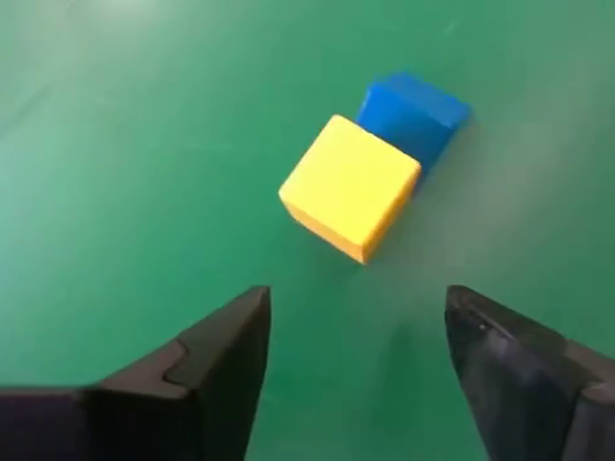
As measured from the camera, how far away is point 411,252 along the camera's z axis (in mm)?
144

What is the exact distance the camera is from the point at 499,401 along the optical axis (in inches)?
3.09

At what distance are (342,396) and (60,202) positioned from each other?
128 millimetres

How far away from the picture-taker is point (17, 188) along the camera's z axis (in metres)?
0.167

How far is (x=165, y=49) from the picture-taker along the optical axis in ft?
0.566

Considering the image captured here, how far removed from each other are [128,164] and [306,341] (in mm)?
96

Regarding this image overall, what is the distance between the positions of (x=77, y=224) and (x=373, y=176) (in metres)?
0.115

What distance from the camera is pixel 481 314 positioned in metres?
0.085

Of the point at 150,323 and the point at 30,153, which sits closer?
the point at 150,323

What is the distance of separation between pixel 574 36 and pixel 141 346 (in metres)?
0.198

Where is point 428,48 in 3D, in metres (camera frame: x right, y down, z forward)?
(0.047, -0.071, 0.159)

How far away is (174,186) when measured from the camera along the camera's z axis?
0.523ft

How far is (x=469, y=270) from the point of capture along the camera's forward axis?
0.140 metres

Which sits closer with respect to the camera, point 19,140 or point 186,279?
point 186,279

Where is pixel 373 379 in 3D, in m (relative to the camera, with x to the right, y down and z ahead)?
(0.022, 0.050, 0.137)

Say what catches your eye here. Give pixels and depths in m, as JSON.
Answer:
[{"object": "blue block", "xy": [417, 114], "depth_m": 0.141}, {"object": "yellow cube", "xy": [351, 188], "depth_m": 0.118}]

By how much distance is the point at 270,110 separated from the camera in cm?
16.1

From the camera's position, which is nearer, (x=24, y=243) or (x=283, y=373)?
(x=283, y=373)
